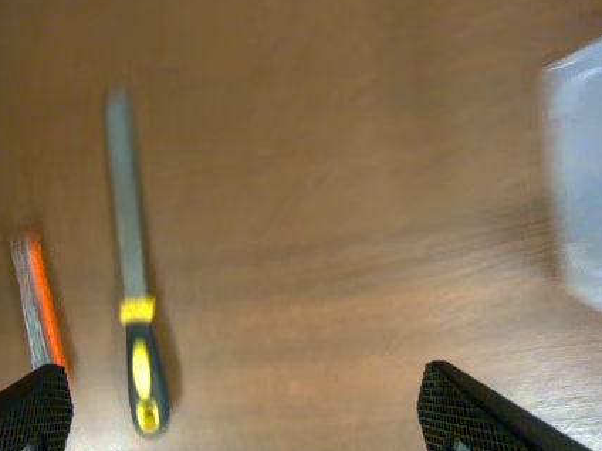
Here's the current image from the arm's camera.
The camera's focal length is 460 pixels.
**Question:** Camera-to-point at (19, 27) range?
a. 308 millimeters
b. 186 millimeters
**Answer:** a

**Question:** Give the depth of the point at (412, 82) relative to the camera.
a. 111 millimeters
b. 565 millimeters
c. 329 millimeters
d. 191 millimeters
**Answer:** c

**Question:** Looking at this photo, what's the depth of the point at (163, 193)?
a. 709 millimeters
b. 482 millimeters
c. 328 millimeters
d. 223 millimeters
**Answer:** c

